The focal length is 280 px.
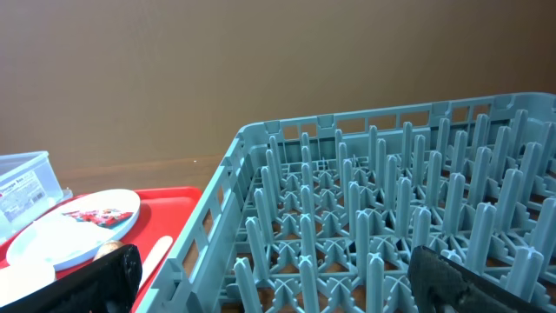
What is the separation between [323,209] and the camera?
0.405 metres

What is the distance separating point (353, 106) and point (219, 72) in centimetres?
29.1

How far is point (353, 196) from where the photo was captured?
1.002 ft

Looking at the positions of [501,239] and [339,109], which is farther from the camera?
[339,109]

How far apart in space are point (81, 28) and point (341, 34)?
53.1cm

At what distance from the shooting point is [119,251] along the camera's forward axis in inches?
3.30

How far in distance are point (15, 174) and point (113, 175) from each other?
7.46 inches

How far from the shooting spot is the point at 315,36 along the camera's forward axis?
546 mm

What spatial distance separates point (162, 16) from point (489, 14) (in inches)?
24.21

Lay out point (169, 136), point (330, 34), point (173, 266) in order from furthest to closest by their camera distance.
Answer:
point (169, 136), point (330, 34), point (173, 266)

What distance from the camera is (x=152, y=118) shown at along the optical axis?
0.647 m

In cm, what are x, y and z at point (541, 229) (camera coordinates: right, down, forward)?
(25.2, 7.0, 26.5)

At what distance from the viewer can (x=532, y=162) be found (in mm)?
335

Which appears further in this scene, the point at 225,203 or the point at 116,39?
the point at 116,39

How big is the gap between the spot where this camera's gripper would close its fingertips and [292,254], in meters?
0.235

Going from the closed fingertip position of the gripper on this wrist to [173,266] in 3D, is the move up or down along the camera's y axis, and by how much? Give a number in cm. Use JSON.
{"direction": "down", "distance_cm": 5.7}

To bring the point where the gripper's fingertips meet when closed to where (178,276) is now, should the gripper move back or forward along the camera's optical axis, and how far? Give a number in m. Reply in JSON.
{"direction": "forward", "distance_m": 0.141}

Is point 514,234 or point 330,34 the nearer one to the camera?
point 514,234

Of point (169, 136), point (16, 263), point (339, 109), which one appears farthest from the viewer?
point (169, 136)

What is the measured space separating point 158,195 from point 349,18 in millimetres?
484

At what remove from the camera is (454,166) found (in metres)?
0.400

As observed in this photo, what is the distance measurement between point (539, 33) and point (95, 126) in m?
0.941

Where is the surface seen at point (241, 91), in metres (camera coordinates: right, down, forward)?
(-0.071, -0.137, 0.603)

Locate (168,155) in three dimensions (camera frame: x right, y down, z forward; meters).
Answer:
(-0.261, -0.002, 0.685)

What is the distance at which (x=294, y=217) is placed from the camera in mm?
371

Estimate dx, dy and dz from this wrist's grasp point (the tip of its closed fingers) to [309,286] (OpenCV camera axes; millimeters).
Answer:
(28, 70, 131)

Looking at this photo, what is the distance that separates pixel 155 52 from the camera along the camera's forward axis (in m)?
0.584
